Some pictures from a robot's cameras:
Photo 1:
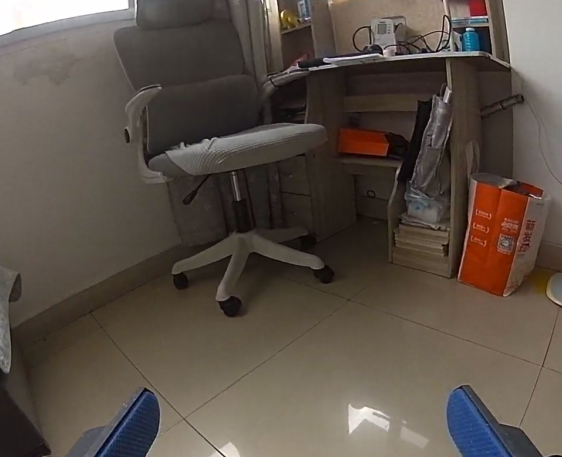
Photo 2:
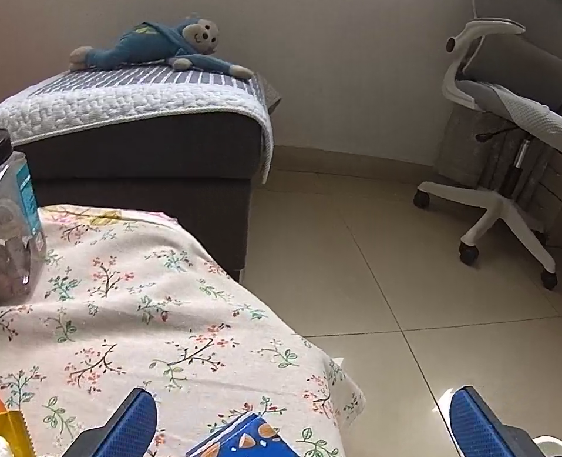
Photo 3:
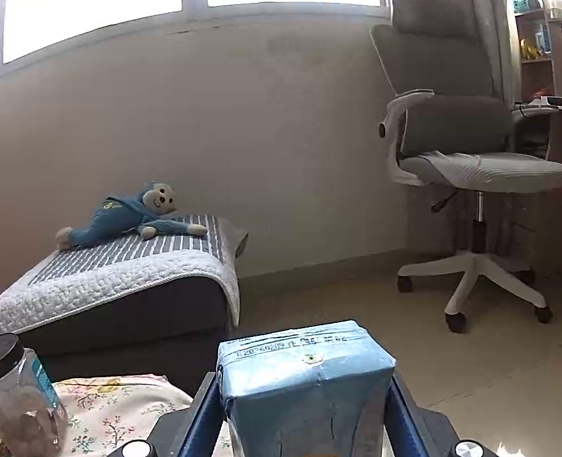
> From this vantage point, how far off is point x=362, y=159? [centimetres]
Depth: 133 cm.
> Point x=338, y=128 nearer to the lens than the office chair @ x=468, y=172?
Nope.
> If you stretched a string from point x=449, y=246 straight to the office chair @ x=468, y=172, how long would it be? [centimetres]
61 cm
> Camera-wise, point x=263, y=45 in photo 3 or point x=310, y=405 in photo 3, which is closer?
The nearer one is point x=310, y=405 in photo 3.
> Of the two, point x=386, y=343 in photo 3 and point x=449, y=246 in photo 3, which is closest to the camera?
It's point x=386, y=343 in photo 3.
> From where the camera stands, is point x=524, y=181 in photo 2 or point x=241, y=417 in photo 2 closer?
It's point x=241, y=417 in photo 2.
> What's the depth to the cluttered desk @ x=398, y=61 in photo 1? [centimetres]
Roughly 99 cm.
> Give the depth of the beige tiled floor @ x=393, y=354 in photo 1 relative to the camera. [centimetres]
About 78 cm from the camera.
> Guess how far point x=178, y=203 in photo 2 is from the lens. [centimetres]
Close to 61 cm.
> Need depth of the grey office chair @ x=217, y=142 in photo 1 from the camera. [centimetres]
Its depth is about 89 cm.
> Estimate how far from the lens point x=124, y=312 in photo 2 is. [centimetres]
Depth: 29 cm.
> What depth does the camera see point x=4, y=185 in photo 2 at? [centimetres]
Close to 25 cm.
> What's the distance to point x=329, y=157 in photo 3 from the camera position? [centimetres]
The camera is 130 cm from point x=329, y=157 in photo 3.
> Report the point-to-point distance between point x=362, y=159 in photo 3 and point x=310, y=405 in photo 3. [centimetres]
Around 131 cm.
